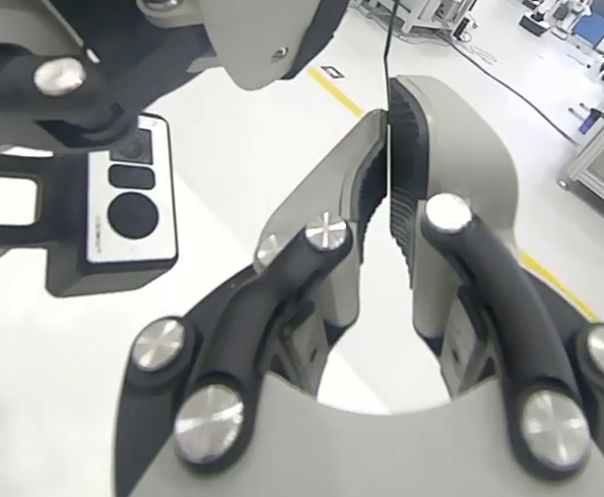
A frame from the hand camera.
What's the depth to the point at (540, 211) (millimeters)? 2442
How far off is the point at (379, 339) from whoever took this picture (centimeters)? 147
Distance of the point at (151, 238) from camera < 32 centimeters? Yes
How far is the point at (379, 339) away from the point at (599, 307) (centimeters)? 125
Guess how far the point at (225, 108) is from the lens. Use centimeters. 189
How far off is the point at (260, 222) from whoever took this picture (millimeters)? 1580
